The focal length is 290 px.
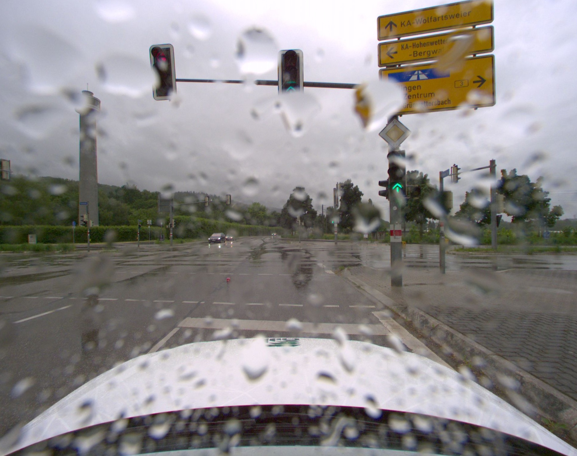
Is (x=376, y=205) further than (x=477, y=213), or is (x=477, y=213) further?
(x=477, y=213)

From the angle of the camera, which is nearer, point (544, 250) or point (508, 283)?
point (508, 283)

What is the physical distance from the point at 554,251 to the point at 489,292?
1457cm

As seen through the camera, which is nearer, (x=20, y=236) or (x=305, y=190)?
(x=20, y=236)

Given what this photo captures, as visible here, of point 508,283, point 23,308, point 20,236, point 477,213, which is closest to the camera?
point 23,308

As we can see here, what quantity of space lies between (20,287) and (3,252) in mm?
24236

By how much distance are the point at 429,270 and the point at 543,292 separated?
3.71 m

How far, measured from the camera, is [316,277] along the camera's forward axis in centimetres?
914

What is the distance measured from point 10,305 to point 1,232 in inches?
1838

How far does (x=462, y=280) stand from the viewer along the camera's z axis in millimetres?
8660

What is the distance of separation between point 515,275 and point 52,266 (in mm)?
18629

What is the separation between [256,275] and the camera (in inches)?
395

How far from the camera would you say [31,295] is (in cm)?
679

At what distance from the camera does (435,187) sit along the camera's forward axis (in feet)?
129

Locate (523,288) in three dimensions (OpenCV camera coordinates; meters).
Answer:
(5.80, 1.47, 7.60)

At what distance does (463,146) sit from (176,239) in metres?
41.9

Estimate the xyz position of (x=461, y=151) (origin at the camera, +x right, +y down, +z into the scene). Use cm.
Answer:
(429, -190, 756)

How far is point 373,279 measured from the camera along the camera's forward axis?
343 inches

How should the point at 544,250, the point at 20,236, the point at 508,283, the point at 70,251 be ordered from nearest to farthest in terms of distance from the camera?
the point at 508,283
the point at 544,250
the point at 70,251
the point at 20,236

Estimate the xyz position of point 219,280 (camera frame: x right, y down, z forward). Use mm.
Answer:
(-2145, 1581, 8817)

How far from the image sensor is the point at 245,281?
8581 mm

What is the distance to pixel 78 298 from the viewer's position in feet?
21.1

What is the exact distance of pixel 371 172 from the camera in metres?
8.02
